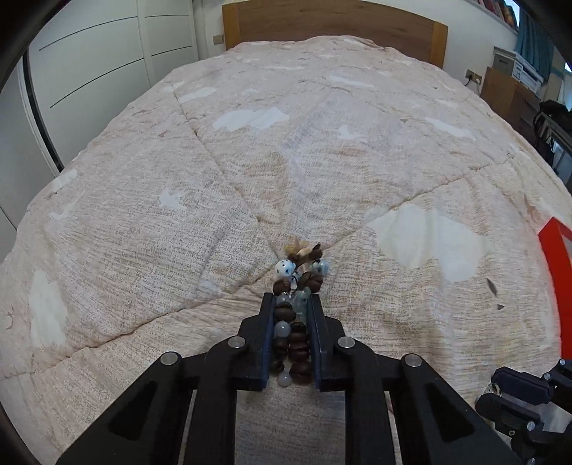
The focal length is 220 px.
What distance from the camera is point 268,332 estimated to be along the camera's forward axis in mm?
86

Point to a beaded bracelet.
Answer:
[295, 322]

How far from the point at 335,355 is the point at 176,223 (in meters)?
0.134

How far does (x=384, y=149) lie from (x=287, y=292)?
7.28 inches

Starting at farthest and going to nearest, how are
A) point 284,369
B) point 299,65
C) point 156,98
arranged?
point 299,65
point 156,98
point 284,369

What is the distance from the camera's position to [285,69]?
0.506m

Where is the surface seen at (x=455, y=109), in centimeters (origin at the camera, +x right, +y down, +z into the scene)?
(48.4, -39.6, 42.0)

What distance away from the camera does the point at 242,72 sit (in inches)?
19.16

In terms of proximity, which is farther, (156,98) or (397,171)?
(156,98)

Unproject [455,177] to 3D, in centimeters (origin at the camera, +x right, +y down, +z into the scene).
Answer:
(18.2, -7.3, 18.6)

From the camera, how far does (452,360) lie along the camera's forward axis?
0.088m

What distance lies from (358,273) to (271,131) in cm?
18.8

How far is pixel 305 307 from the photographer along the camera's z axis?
0.358ft

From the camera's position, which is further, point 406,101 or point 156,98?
point 156,98

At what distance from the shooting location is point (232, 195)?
16.5cm

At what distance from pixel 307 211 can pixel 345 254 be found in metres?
0.042

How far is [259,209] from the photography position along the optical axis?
156mm

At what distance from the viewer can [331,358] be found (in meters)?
0.071

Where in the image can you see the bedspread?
(286, 161)
